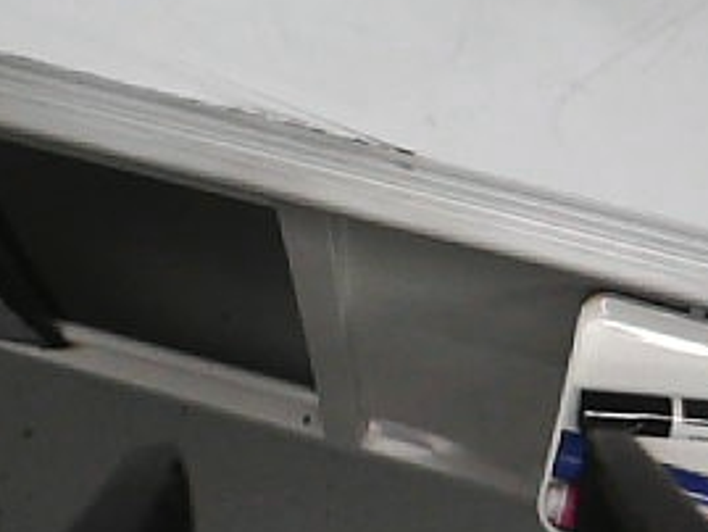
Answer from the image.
From the lens, point (256, 117) is about 32.0 centimeters away.
The range from the camera to point (111, 404) is 116.4 centimeters.
The range from the camera to point (567, 520) is 43.2 centimeters.
Relative to the camera, point (90, 420) sits at a depth of 115.9 centimeters.
Of point (303, 470) and point (319, 399), the one with the larger depth is point (303, 470).
From the viewpoint of this photo, point (53, 401) is 116.6 centimeters away.
The segment joining point (90, 420) and point (303, 470) has a length of 19.6 centimeters.
